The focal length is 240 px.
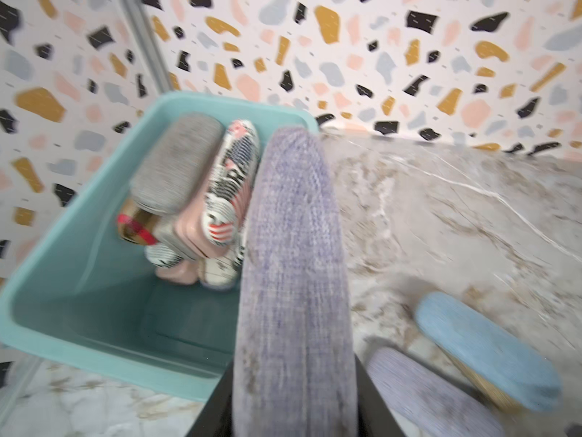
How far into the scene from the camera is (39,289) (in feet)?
0.713

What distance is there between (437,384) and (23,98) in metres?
0.640

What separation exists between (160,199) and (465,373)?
42.0 centimetres

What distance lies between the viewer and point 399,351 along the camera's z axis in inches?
13.22

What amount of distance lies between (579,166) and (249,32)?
0.741 metres

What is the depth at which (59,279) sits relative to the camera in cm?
23.3

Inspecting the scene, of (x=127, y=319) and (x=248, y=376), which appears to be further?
(x=127, y=319)

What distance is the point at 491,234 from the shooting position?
1.441 ft

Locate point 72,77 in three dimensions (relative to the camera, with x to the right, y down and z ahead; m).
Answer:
(-0.347, -0.209, 0.398)

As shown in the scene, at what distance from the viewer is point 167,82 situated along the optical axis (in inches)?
22.77

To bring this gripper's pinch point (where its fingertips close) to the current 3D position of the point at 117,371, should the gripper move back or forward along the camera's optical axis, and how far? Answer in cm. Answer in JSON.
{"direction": "forward", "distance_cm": 7.9}

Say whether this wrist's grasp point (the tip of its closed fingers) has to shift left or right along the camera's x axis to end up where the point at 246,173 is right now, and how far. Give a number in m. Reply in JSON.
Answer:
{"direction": "left", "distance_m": 0.054}

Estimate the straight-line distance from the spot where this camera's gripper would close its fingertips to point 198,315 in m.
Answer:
0.301

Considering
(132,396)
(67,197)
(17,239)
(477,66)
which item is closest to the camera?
(132,396)

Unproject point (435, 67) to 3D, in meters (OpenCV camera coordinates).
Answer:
(0.277, -0.269, 0.480)

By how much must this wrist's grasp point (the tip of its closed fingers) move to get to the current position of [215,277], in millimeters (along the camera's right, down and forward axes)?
(-99, 19, 225)

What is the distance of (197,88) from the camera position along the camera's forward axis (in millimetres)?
592

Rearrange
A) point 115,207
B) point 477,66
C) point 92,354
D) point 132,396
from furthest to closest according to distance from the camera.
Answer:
point 477,66, point 132,396, point 115,207, point 92,354

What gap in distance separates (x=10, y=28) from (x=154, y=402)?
478 mm

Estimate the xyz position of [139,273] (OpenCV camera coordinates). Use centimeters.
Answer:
(-20.8, 7.1, 33.4)

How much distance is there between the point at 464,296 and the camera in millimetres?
379

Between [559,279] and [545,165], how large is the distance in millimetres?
265

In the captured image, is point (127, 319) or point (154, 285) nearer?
point (127, 319)

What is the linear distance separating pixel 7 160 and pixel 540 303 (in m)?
0.794

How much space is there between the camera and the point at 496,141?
1.856 feet

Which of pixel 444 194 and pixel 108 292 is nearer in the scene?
pixel 108 292

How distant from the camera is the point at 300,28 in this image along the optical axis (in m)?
0.468
